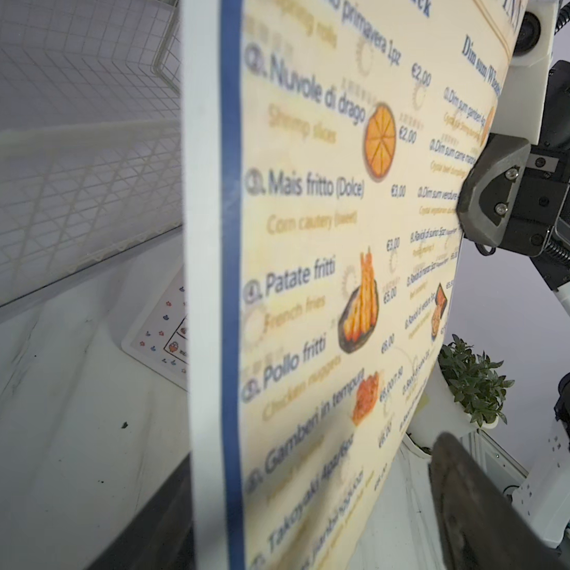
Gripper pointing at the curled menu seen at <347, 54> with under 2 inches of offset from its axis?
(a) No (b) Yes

a

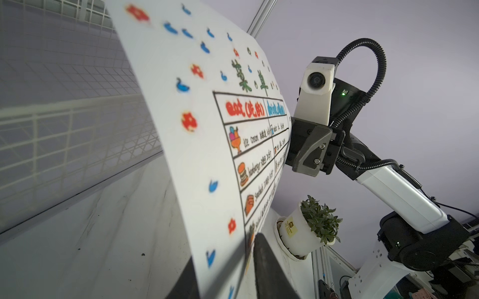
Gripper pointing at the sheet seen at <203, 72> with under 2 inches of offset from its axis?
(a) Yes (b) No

b

